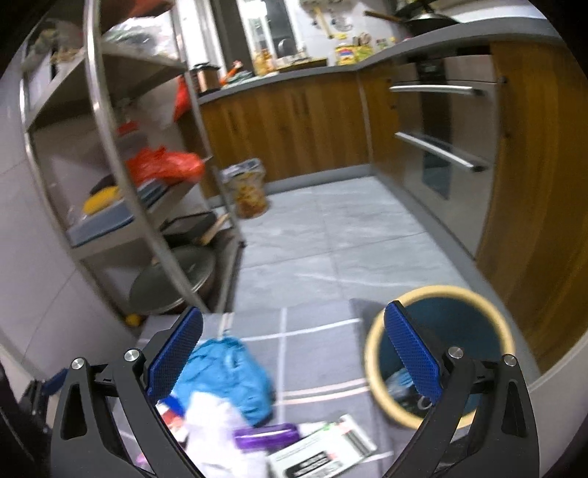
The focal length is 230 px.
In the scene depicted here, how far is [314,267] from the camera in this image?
0.879 m

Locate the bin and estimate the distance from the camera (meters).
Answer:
[462, 321], 0.331 meters

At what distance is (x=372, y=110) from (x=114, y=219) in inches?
53.12

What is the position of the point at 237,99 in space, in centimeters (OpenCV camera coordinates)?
(-35.7, -89.1, 116.8)

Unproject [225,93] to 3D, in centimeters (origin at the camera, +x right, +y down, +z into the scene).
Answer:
(-42.9, -91.7, 112.8)

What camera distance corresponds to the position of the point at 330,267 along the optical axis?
86.0cm

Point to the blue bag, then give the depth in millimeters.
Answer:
[227, 371], 302 millimeters

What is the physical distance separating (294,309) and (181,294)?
286 mm

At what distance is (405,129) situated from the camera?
0.820 m

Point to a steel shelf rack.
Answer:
[146,206]

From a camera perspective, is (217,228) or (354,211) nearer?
(217,228)

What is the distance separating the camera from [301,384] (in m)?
0.306

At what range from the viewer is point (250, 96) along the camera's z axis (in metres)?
1.163

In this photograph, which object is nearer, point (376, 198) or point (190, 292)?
point (190, 292)

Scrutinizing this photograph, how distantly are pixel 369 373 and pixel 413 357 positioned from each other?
0.245 meters

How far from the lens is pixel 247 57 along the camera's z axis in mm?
1500

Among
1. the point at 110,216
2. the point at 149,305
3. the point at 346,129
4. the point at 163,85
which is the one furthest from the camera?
the point at 346,129

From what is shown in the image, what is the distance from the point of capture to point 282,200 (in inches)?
56.95

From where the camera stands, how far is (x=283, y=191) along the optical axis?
1555mm

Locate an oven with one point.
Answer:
[441,147]

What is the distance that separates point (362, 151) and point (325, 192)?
397 mm

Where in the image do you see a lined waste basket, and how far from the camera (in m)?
(250, 191), 1.244 m
